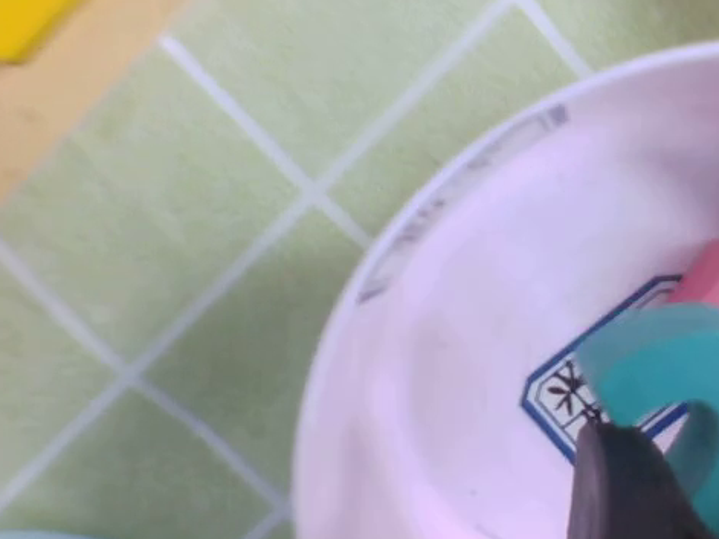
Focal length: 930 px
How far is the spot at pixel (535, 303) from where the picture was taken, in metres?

0.17

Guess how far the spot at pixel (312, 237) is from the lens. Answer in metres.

0.17

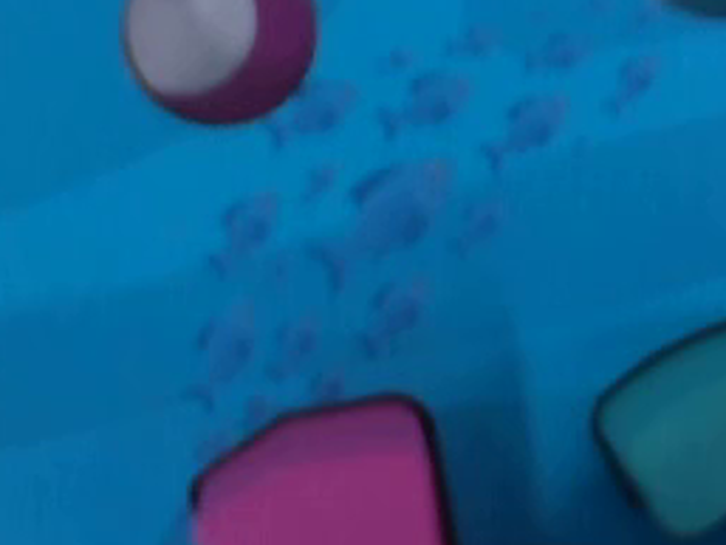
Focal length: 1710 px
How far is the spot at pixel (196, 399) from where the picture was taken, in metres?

0.12

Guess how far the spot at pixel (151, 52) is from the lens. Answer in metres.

0.11

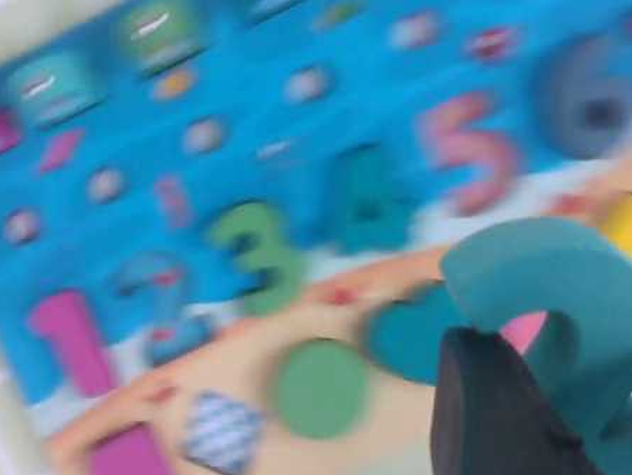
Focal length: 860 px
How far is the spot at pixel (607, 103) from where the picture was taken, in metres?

0.29

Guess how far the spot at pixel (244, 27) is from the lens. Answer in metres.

0.29

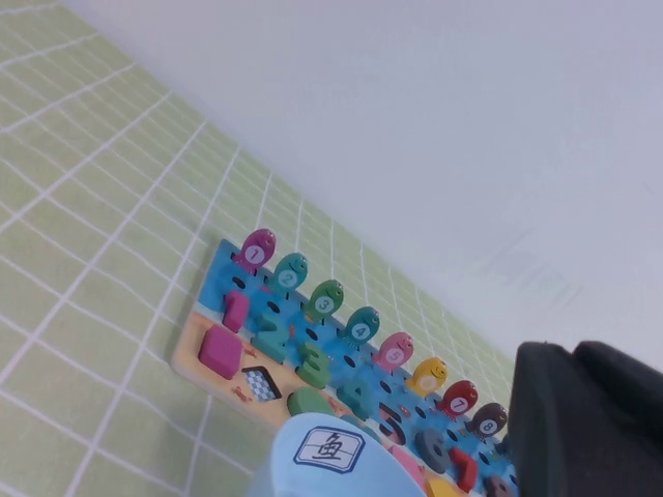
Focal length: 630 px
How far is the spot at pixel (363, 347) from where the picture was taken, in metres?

0.54

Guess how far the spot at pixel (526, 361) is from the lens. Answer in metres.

0.11

